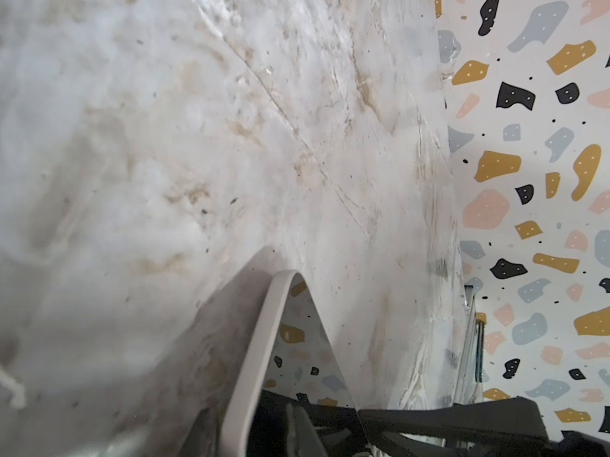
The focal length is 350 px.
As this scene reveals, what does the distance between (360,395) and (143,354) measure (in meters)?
0.15

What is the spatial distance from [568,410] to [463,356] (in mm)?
278

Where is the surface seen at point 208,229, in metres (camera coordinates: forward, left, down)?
(0.104, 0.030, 0.001)

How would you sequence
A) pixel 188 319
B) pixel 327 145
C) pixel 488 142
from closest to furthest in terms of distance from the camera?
pixel 188 319 < pixel 327 145 < pixel 488 142

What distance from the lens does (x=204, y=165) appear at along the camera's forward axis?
0.10m

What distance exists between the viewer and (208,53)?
0.351 feet

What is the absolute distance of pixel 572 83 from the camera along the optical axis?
467 millimetres

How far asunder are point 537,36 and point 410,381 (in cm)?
41.1

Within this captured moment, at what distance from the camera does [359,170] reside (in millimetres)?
212

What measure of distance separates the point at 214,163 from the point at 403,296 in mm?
205

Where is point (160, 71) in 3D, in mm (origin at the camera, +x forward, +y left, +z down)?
(91, 39, -39)

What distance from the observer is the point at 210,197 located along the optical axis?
106 millimetres

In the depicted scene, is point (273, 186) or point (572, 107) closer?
point (273, 186)

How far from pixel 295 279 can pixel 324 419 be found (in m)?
0.06

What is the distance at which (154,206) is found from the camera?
0.09m

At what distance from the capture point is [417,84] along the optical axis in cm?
34.0

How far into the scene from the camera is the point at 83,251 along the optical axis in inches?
2.80

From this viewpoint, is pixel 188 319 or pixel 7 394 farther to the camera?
pixel 188 319

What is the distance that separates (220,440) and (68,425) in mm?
33

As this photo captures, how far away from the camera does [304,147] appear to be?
0.16 meters

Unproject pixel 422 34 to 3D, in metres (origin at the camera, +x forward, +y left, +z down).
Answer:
(0.364, -0.110, -0.176)

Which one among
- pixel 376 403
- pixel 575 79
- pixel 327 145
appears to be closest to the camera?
pixel 327 145

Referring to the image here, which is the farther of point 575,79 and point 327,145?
point 575,79
